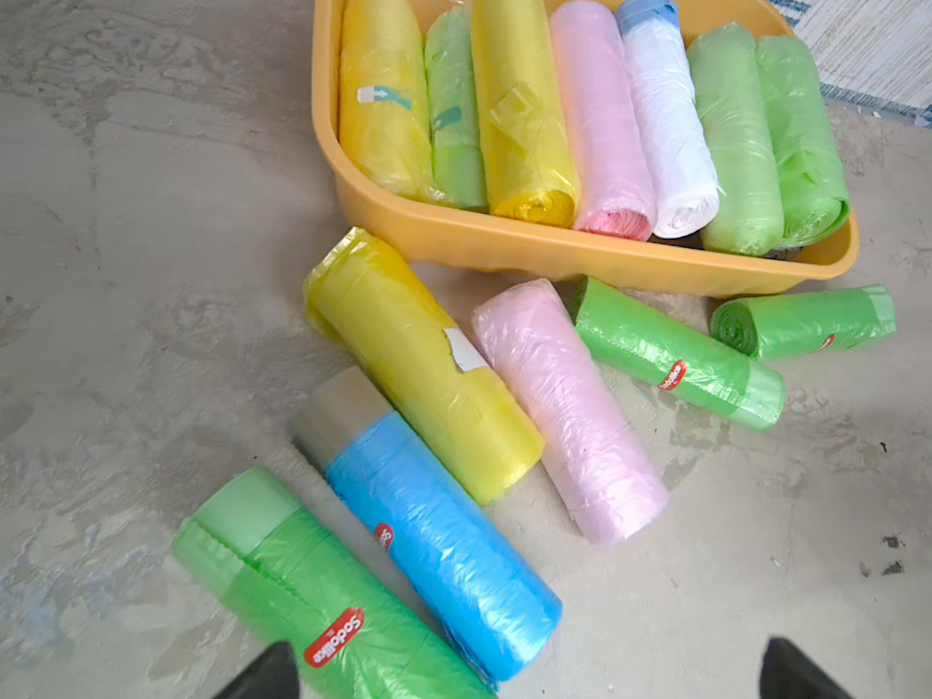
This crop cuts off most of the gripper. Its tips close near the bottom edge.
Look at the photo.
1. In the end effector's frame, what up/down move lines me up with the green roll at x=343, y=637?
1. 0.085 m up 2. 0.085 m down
2. 0.085 m down
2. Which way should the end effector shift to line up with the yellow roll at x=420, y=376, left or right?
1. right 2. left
2. left
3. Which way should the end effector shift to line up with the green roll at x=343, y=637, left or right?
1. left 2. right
1. left
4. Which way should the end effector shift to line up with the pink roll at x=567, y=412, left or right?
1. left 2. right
2. right
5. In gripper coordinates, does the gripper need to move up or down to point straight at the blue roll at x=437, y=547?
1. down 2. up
1. down
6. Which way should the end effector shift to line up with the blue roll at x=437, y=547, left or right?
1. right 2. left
2. left
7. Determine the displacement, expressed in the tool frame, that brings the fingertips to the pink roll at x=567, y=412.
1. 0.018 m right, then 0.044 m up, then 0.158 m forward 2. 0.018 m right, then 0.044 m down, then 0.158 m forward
2. 0.018 m right, then 0.044 m down, then 0.158 m forward
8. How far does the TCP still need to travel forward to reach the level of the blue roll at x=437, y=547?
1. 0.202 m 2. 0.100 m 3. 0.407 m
2. 0.100 m
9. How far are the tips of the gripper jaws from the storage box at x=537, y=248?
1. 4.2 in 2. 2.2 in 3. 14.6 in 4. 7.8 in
4. 7.8 in
